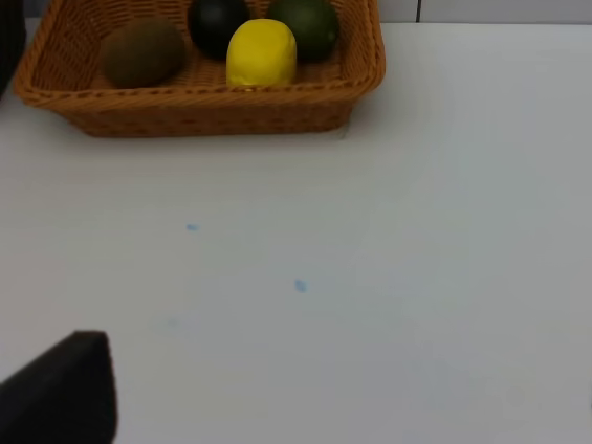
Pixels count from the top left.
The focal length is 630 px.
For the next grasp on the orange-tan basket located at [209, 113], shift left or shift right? Left
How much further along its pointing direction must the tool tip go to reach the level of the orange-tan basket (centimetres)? About 39.4 cm
